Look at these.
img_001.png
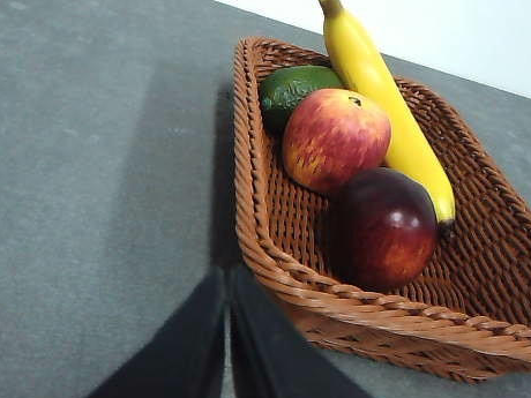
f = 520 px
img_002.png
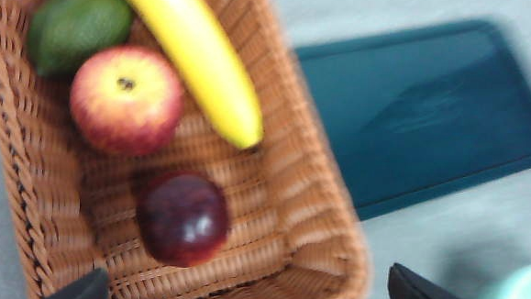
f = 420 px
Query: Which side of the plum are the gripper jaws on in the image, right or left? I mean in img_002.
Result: right
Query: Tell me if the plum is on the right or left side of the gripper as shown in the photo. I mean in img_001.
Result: right
